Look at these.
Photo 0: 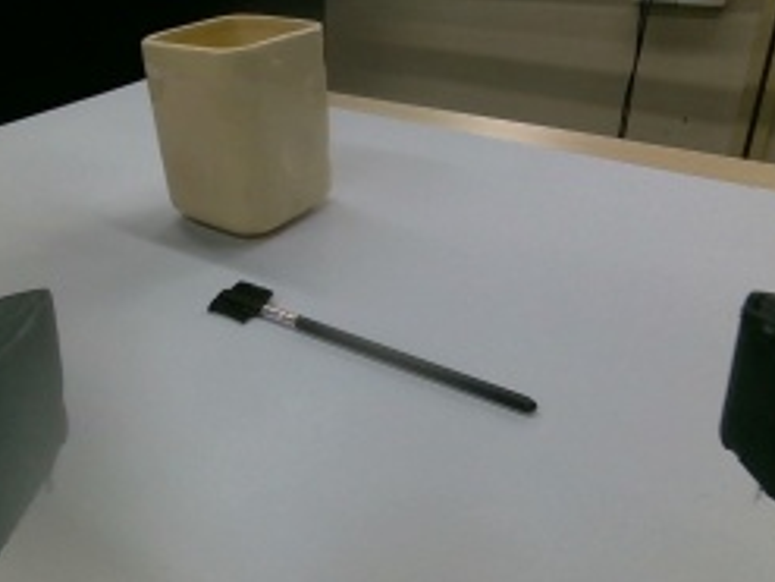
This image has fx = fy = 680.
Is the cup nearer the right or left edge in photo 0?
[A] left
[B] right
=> [A] left
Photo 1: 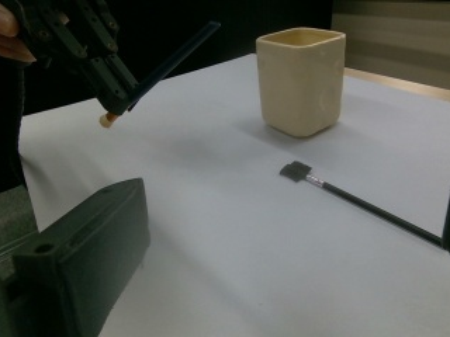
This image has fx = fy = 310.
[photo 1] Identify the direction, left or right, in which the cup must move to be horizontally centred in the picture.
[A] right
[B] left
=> [B] left
